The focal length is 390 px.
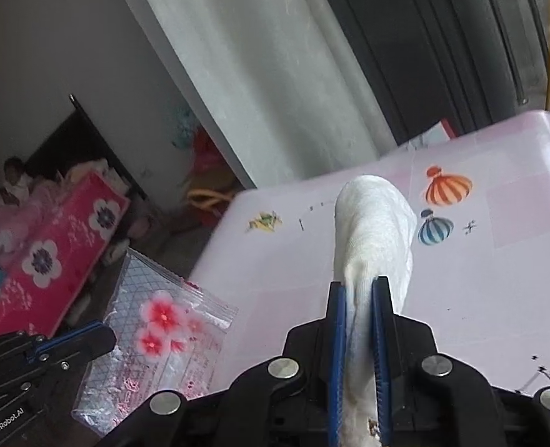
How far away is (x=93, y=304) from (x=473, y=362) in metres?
2.226

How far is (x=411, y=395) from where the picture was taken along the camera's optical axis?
71mm

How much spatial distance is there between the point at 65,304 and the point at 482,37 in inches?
86.47

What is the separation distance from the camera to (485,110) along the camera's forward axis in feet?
2.872

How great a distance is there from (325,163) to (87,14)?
65.92 inches

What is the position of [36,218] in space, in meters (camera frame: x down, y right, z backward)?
(-0.002, -1.603, -2.206)

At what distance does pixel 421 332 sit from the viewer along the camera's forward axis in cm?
8.9

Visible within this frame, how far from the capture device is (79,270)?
6.589 feet

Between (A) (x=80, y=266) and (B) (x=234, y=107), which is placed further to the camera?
(A) (x=80, y=266)

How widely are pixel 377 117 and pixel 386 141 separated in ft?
0.248

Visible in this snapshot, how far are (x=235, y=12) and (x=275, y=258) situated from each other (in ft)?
1.797

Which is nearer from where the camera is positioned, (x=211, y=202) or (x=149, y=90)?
(x=211, y=202)

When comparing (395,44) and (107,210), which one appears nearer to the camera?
(395,44)

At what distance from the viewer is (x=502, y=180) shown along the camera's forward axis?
39.4 cm

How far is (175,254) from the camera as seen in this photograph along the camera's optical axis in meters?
1.847

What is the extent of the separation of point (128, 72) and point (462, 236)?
1.966 m

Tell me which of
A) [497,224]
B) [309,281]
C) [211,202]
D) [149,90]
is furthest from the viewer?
[149,90]

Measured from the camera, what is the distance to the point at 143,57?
5.817ft

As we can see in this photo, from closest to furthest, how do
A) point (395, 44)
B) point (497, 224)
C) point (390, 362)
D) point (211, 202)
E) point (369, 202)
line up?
1. point (390, 362)
2. point (369, 202)
3. point (497, 224)
4. point (395, 44)
5. point (211, 202)

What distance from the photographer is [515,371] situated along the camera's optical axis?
0.773 ft

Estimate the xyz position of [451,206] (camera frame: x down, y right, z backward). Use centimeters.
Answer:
(-1.8, 20.4, -41.4)

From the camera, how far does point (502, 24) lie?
114.2 cm

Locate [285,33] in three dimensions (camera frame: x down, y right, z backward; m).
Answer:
(-0.411, 0.010, -0.770)
